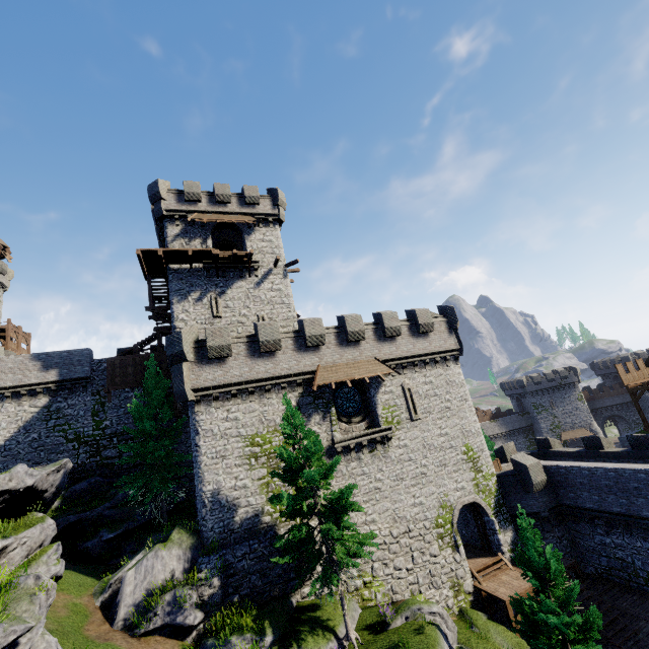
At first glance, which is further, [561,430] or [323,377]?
[561,430]

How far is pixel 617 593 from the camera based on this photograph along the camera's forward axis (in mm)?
19219

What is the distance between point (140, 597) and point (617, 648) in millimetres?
22551

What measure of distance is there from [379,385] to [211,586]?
14.1m

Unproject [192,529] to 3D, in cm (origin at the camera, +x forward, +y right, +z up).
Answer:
(1650, -673, -1044)

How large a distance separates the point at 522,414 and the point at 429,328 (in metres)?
55.2

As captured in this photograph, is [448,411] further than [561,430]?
No

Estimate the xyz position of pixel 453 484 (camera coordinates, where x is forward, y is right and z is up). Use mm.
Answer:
(21797, 8685, -10728)

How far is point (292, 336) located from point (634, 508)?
22220 mm

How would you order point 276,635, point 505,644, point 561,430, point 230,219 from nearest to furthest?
point 276,635 → point 505,644 → point 230,219 → point 561,430

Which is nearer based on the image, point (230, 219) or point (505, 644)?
point (505, 644)

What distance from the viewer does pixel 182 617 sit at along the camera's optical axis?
45.1 ft

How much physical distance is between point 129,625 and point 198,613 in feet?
9.28

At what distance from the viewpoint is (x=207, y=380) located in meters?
18.4

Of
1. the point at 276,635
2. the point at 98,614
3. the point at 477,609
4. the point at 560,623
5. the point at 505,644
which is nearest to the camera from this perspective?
the point at 560,623

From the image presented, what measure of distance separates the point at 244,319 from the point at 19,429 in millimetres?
19458

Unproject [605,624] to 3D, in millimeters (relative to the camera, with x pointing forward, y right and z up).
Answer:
(16406, 14227, -15150)

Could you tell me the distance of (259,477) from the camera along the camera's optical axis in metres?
18.0

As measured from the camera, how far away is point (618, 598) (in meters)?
18.8

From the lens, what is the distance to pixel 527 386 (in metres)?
65.1

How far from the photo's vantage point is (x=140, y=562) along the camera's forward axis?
1543 centimetres

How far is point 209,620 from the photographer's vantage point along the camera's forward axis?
14.3 m

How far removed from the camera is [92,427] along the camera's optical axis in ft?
88.8
